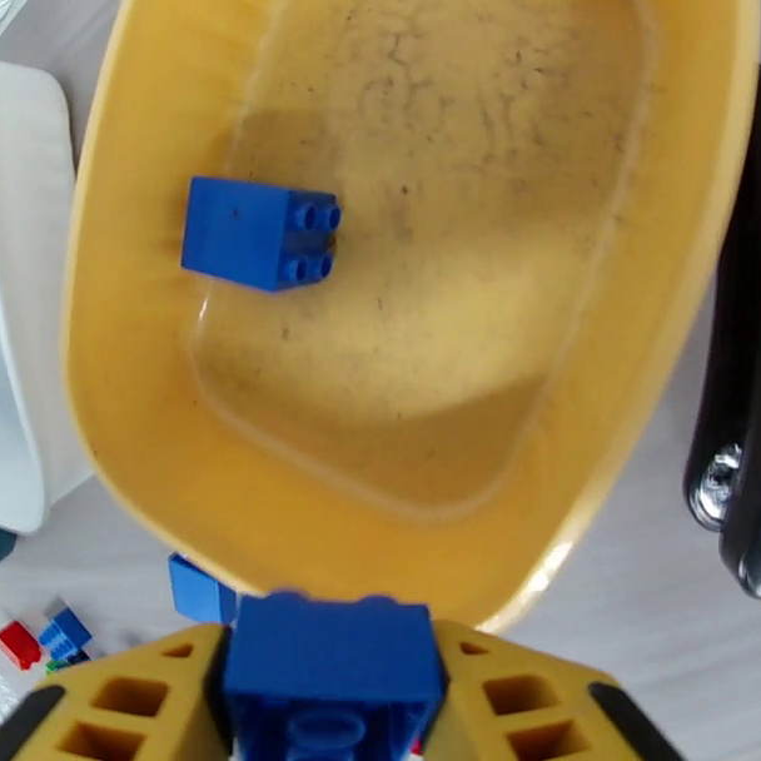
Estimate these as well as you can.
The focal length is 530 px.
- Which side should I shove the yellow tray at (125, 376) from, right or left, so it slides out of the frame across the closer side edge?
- Right.
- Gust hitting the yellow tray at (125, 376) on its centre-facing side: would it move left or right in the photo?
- Left.
